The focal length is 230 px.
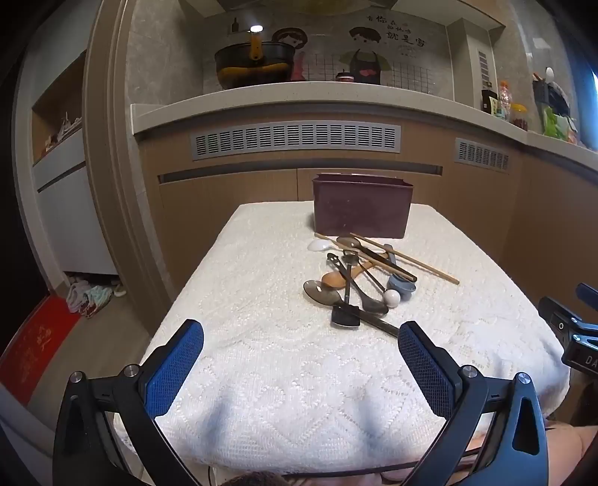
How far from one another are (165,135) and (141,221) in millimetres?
282

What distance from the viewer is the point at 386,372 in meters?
0.183

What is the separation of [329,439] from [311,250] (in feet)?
0.967

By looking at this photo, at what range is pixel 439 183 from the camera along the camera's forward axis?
591mm

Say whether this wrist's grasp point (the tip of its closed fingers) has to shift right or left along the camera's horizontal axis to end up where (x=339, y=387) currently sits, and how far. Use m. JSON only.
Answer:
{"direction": "right", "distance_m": 0.035}

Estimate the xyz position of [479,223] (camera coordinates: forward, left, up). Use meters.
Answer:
(0.643, -0.653, 0.107)

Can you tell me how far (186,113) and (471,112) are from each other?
828 mm

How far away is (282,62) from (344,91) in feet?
1.099

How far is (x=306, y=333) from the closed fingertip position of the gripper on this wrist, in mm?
116

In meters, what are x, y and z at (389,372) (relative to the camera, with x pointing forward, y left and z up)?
(0.183, -0.083, -0.112)

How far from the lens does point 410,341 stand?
0.096 m

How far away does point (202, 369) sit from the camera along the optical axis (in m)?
0.189

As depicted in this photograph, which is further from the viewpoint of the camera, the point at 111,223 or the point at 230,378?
the point at 111,223

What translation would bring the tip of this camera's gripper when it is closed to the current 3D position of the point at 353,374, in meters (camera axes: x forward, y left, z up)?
(0.056, -0.049, -0.077)

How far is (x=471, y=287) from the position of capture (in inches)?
10.84

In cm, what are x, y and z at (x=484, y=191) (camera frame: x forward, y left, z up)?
(58.5, -63.7, 21.2)

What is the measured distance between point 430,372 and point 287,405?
133 millimetres

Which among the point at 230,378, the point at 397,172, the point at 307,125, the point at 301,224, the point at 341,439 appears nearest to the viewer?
the point at 341,439

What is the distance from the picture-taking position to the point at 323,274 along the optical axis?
0.327 m

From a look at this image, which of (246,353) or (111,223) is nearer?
(246,353)

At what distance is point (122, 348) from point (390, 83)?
5.940 feet

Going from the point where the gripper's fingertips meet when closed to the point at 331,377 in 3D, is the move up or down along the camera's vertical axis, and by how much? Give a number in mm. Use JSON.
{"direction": "down", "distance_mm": 77}

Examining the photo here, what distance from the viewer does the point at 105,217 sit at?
1.737 feet

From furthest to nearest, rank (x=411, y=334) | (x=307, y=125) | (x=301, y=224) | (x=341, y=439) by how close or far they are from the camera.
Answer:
(x=307, y=125) → (x=301, y=224) → (x=341, y=439) → (x=411, y=334)

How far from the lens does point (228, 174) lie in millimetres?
608

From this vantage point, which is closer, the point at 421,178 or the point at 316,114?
the point at 316,114

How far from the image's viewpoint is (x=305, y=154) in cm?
57.9
